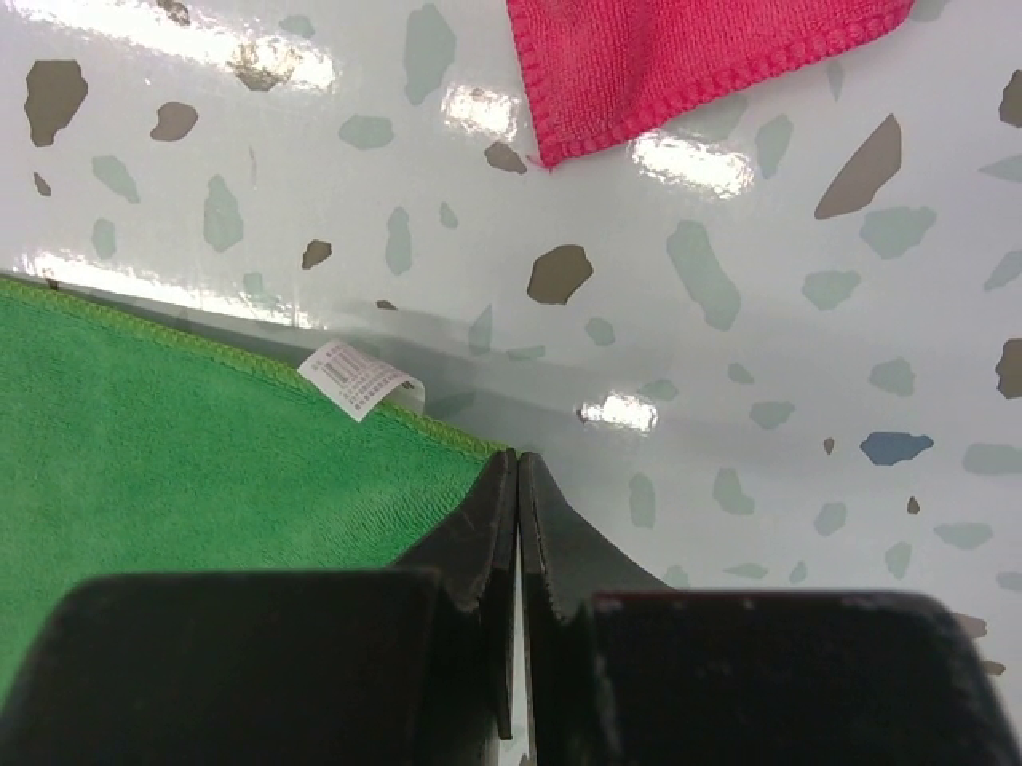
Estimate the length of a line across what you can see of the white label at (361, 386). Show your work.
True size ≈ 1.6 cm
Edges: (348, 412), (375, 360)
Size in the image = √((375 − 348)² + (412 − 360)²) = 59 px
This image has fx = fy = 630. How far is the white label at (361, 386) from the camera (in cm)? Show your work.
Distance = focal length × true size ÷ size in the image = 630 × 1.6 ÷ 59 = 17.1 cm
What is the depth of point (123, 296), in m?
0.18
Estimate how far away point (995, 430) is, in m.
0.18
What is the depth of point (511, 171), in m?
0.16
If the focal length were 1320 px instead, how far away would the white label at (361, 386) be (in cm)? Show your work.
Distance = focal length × true size ÷ size in the image = 1320 × 1.6 ÷ 59 = 35.8 cm
